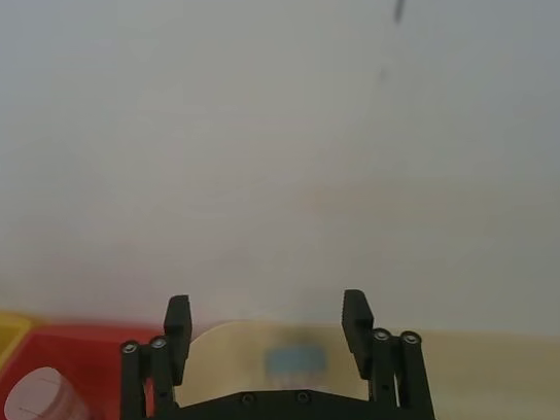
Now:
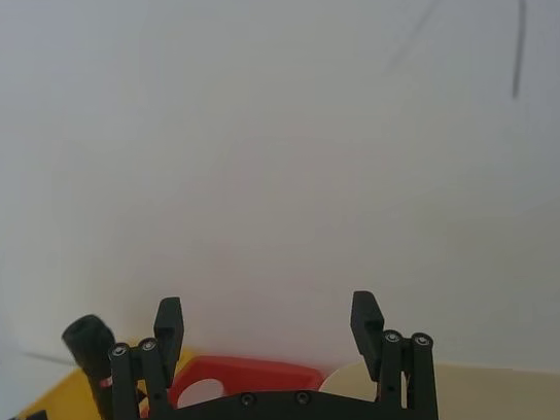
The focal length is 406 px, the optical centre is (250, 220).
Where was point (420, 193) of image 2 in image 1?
[273, 148]
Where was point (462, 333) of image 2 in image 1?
[326, 296]
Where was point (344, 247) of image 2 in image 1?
[185, 210]
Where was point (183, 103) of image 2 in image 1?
out of view
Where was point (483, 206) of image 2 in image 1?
[351, 167]
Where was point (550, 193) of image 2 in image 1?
[431, 155]
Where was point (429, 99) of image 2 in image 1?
[280, 12]
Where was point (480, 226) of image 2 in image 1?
[347, 191]
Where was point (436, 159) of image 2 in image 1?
[293, 104]
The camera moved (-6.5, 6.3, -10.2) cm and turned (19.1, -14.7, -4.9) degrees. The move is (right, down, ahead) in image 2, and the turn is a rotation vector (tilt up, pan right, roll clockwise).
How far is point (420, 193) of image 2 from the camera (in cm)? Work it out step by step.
In image 1: (273, 148)
Lens distortion: small
With the camera's turn undone = (273, 148) rotated by (-19.1, 14.7, 4.9) degrees = (383, 292)
Parallax in y = 292 - 193 = 99 px
Pixels from centre = 292 - 220 = 72 px
Depth = (focal length · move down - pixels from centre · move ahead) / parallax = (406 · 6.3 - 72 · (-10.2)) / 99 = (2557.8 - (-734.4)) / 99 = 3292.2 / 99 = 33.3 cm
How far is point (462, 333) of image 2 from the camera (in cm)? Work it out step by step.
In image 1: (326, 296)
Lens distortion: small
With the camera's turn undone = (326, 296) rotated by (-19.1, 14.7, 4.9) degrees = (448, 481)
Parallax in y = 481 - 333 = 148 px
Pixels from centre = 481 - 220 = 261 px
Depth = (focal length · move down - pixels from centre · move ahead) / parallax = (406 · 6.3 - 261 · (-10.2)) / 148 = (2557.8 - (-2662.2)) / 148 = 5220 / 148 = 35.3 cm
